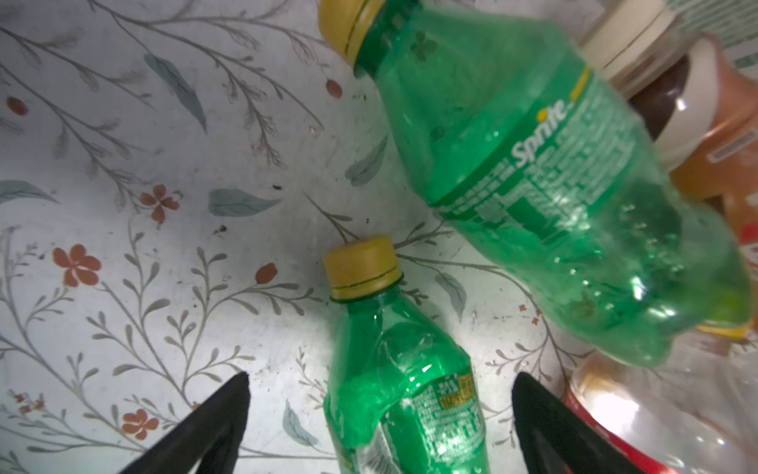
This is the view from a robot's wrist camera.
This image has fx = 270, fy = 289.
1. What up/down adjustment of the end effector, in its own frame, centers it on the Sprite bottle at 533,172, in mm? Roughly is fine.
Up: 71mm
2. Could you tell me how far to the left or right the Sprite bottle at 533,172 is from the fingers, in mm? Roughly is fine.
Right: 40mm
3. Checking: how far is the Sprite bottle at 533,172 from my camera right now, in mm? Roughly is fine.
Approx. 67mm
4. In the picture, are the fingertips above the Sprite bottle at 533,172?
No
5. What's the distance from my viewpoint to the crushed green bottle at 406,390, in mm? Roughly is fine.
Approx. 98mm
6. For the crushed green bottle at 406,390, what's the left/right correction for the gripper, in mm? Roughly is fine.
Right: 11mm
